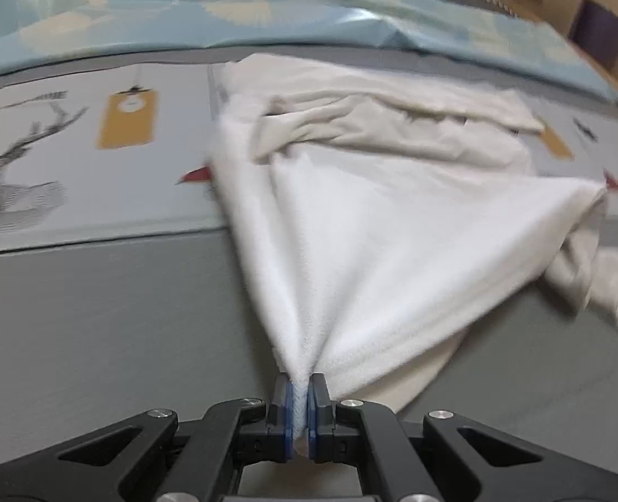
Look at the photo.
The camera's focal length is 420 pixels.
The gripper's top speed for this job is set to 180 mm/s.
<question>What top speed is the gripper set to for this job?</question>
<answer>The gripper's top speed is set to 180 mm/s.</answer>
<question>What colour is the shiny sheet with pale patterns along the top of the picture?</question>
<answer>Light blue</answer>
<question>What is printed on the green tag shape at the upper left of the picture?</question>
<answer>The tag shape is not green but yellowish-tan, and it has a small white circle on it.</answer>
<question>closer one? the point at (62, 313) / point (119, 490)</question>
<answer>Point (119, 490).</answer>
<question>Camera distance of point (211, 345)?</question>
<answer>26.9 cm.</answer>
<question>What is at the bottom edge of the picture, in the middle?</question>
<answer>It is a black two-fingered robot gripper.</answer>
<question>Let me know the depth of point (254, 104).</question>
<answer>42.3 cm.</answer>
